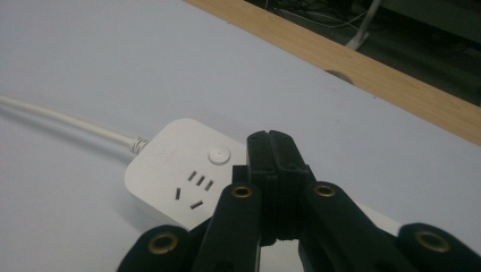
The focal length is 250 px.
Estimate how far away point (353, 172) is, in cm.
20.9
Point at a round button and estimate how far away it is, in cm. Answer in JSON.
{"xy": [219, 153], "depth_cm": 16.7}
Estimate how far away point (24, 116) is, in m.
0.207
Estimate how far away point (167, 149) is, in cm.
16.6
